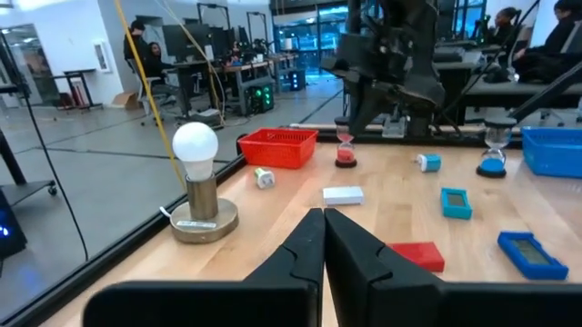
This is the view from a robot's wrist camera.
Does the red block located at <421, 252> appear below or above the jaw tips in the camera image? below
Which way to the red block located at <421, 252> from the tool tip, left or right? right
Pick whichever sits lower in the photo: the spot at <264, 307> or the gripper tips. the spot at <264, 307>
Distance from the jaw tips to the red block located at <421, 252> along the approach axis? 0.178 m
